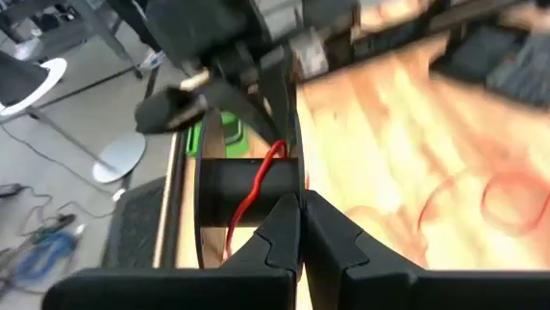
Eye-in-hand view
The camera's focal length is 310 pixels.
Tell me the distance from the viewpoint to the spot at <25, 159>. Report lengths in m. 2.29 m
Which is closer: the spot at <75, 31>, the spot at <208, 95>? the spot at <208, 95>
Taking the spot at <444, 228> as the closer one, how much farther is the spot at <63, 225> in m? 1.35 m
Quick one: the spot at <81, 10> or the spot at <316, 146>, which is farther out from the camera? the spot at <81, 10>
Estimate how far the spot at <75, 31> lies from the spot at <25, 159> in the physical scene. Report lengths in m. 1.12 m
